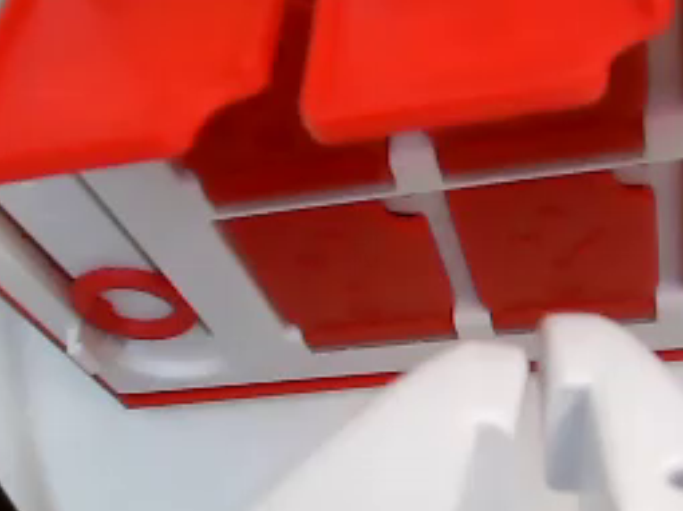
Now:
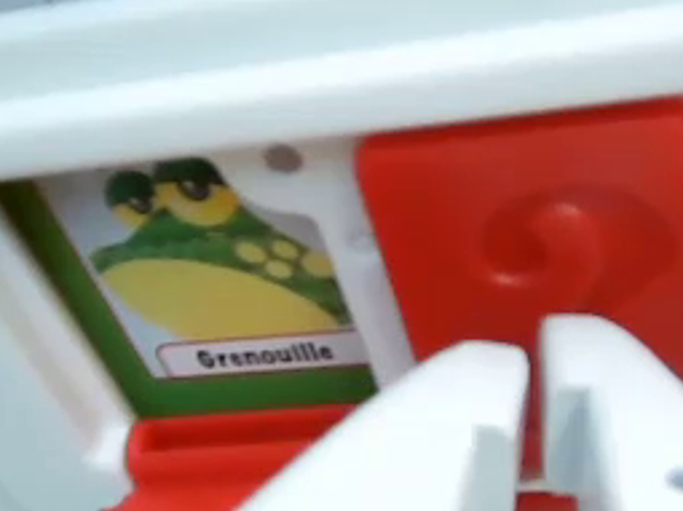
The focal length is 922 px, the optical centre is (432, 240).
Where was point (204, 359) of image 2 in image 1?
out of view
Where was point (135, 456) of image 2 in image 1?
out of view
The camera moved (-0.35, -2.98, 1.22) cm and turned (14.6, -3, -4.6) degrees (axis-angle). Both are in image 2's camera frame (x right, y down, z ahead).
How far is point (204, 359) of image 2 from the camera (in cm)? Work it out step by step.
Match in image 1: out of view, so can't triangulate
Depth by eye ≈ 8.8 cm
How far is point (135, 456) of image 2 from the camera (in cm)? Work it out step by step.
Match in image 1: out of view, so can't triangulate
Depth by eye ≈ 8.8 cm
